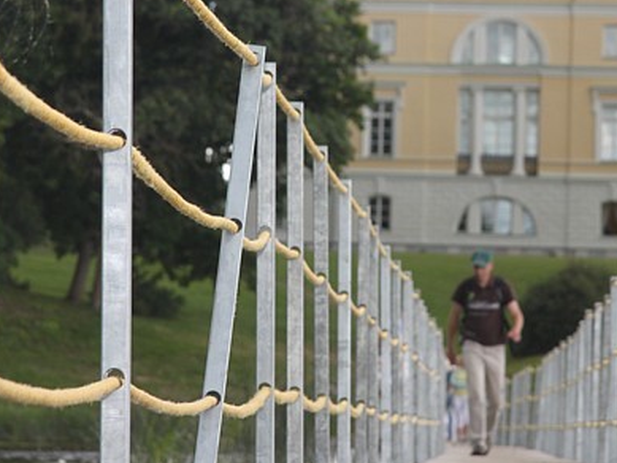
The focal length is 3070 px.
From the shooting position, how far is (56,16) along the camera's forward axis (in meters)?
36.3

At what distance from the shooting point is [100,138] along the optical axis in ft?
15.9

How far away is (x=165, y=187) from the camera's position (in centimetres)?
555

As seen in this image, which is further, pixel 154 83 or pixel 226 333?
pixel 154 83

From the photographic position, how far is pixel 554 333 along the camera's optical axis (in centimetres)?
6009

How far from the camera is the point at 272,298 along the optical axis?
7.71m

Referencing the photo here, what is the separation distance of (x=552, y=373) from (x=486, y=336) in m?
10.4

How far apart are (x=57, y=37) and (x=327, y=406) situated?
27.9m

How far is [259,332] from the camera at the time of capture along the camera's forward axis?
768 centimetres

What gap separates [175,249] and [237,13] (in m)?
4.40

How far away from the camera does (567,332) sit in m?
59.7

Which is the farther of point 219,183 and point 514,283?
point 514,283

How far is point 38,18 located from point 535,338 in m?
26.8

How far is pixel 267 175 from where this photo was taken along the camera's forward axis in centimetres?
792

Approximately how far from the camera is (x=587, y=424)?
1902 centimetres

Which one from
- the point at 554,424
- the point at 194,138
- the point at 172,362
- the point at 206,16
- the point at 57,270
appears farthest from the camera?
the point at 57,270

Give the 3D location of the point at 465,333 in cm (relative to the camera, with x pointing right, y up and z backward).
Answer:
(95, -62, -1857)

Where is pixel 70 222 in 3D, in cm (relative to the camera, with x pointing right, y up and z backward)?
(-324, 12, -4190)

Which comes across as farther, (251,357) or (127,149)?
(251,357)

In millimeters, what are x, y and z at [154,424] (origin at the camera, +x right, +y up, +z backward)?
(-1238, -1551, -24789)

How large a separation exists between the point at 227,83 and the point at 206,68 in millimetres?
852

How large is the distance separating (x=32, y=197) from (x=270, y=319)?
107ft

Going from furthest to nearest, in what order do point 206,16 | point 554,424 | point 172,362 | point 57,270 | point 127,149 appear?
point 57,270 > point 172,362 > point 554,424 > point 206,16 > point 127,149
